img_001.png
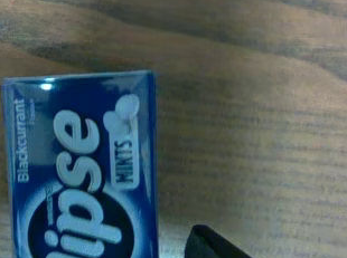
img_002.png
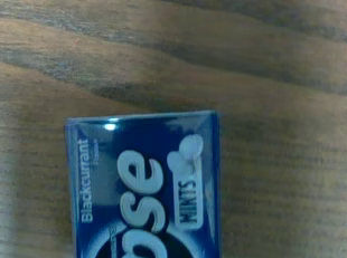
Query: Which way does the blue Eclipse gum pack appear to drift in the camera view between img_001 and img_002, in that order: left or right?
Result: Right
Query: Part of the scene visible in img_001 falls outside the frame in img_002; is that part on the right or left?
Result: Right
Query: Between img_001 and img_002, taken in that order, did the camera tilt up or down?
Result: Up
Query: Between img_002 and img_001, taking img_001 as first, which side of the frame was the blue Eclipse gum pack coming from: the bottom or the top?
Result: The top
